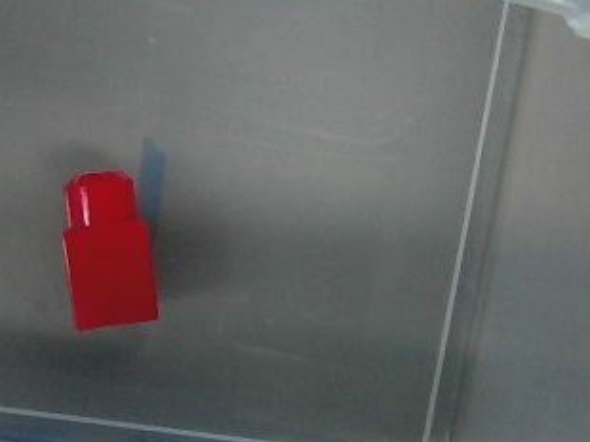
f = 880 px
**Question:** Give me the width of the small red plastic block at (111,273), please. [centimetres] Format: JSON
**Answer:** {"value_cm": 3.0}

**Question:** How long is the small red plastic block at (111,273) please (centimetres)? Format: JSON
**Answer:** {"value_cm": 5.7}

